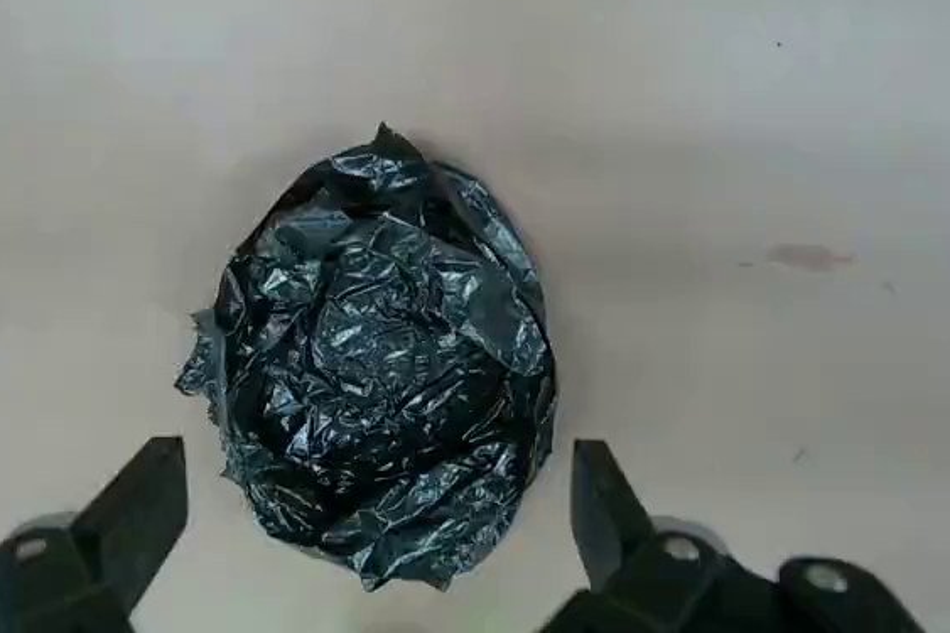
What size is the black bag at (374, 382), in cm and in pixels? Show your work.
True size ≈ 36.1 cm
Opposite edges: (284, 538), (487, 190)
Apparent size = √((487 - 284)² + (538 - 190)²) = 403 px
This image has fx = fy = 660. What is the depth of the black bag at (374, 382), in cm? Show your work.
Distance = focal length · true size / apparent size = 660 · 36.1 / 403 = 59.1 cm
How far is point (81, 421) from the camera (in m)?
0.633
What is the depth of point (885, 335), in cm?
61.3
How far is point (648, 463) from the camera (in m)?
0.645
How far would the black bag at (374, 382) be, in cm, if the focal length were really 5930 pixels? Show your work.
Distance = focal length · true size / apparent size = 5930 · 36.1 / 403 = 531.2 cm
